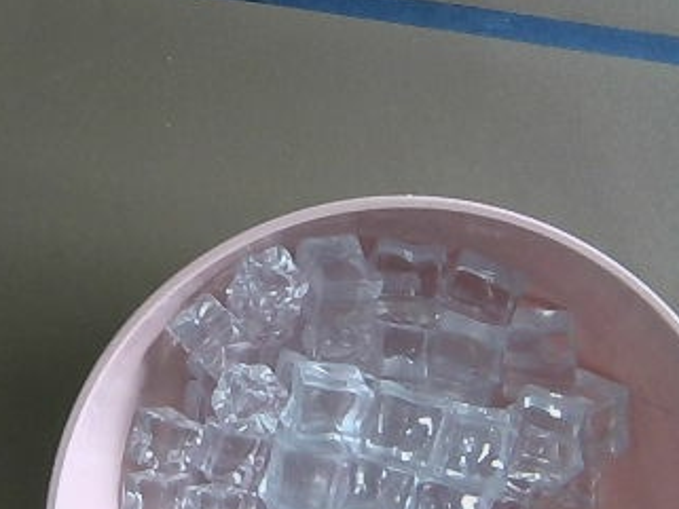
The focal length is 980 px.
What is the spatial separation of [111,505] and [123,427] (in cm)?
2.6

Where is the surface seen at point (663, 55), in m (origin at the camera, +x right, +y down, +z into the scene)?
(0.118, -0.073, 0.373)

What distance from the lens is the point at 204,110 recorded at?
1.186ft

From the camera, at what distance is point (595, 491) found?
34.5 centimetres

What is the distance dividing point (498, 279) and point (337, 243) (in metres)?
0.06

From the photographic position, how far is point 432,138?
370 millimetres

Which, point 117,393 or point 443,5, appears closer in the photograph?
point 117,393

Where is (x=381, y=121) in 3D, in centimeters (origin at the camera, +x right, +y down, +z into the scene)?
(1.6, -5.0, 36.8)

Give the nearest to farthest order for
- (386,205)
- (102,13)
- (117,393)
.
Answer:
(386,205) < (117,393) < (102,13)

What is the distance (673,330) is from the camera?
0.28 meters

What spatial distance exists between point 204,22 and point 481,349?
0.506 feet

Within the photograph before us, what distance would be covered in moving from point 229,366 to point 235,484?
0.04 m

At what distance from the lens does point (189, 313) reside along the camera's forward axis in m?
0.32

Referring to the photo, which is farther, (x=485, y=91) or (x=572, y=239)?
(x=485, y=91)

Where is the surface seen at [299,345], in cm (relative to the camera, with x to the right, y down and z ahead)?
(-1.3, 3.0, 32.3)

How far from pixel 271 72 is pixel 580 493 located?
0.593 feet

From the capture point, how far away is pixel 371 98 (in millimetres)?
366

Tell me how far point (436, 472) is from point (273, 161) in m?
0.12

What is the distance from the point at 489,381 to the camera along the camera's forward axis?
1.080 feet

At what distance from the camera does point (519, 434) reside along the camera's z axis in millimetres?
328

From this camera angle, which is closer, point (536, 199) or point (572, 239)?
point (572, 239)

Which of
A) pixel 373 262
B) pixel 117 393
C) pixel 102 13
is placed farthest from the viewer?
pixel 102 13

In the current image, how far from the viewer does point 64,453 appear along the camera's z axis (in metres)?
0.27
